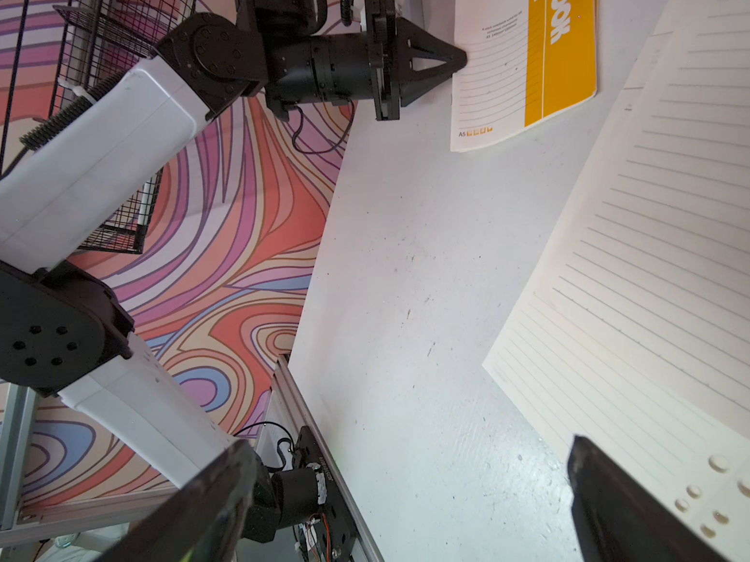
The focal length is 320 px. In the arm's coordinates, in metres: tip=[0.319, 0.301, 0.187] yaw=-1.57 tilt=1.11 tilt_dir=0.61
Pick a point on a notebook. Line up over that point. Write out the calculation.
Notebook: pixel (694, 340)
Spot straight below the gripper: (626, 431)
Error right in the image ≈ 0.045 m
Error up in the image ≈ 0.047 m
Image right, in the arm's axes = (cos(yaw), sin(yaw)) = (cos(-1.57), sin(-1.57)) = (0.001, -1.000)
Image up, in the arm's axes = (-sin(yaw), cos(yaw)) = (1.000, 0.001)
Move = error right × image right + error up × image up = 0.045 × (0.001, -1.000) + 0.047 × (1.000, 0.001) = (0.047, -0.045) m
Target = tip + move = (0.319, 0.301) + (0.047, -0.045) = (0.366, 0.256) m
Distance to move = √(0.047² + (-0.045)²) = 0.065 m
Lined up to begin with (within 0.02 m)? 0.065 ≥ 0.02, so no
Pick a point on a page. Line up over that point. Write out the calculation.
Page: pixel (526, 26)
Spot straight below the gripper: (626, 431)
Error right in the image ≈ -0.013 m
Error up in the image ≈ 0.340 m
Image right, in the arm's axes = (cos(yaw), sin(yaw)) = (cos(-1.57), sin(-1.57)) = (0.001, -1.000)
Image up, in the arm's axes = (-sin(yaw), cos(yaw)) = (1.000, 0.001)
Move = error right × image right + error up × image up = -0.013 × (0.001, -1.000) + 0.340 × (1.000, 0.001) = (0.340, 0.013) m
Target = tip + move = (0.319, 0.301) + (0.340, 0.013) = (0.659, 0.314) m
Distance to move = √(0.340² + 0.013²) = 0.340 m
Lined up to begin with (within 0.02 m)? 0.340 ≥ 0.02, so no
